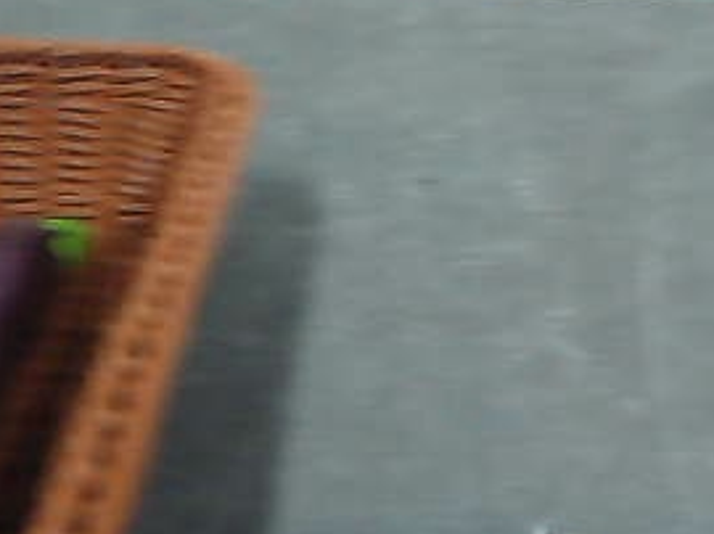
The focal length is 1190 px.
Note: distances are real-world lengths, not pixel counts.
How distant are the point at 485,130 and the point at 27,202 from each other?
20.5 centimetres

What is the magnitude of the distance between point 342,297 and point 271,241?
0.153 ft

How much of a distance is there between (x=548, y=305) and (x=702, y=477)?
0.10m

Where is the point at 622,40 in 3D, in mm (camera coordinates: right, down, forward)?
(149, -128, 665)

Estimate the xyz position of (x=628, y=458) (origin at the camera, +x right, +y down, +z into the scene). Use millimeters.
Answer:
(78, 56, 339)

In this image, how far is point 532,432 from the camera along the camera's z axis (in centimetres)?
35.0

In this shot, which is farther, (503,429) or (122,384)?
(503,429)

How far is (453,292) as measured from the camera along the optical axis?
16.59 inches

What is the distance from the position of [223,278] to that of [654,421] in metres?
0.16

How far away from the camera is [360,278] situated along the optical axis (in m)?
0.43

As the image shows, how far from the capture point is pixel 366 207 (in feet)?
1.56

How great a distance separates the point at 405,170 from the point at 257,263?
0.10 metres

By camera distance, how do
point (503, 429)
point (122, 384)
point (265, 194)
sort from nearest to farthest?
point (122, 384) → point (503, 429) → point (265, 194)

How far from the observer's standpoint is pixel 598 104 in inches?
22.82

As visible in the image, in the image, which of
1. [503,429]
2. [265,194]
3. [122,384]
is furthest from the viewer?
[265,194]

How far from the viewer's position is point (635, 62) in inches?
25.12

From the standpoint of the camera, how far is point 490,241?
0.45m

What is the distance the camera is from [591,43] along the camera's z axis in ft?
2.17

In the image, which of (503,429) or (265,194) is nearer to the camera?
(503,429)

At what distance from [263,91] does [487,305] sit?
0.687 ft

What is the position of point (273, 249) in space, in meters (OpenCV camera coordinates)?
(-0.030, -0.006, 0.446)

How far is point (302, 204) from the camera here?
47.7cm
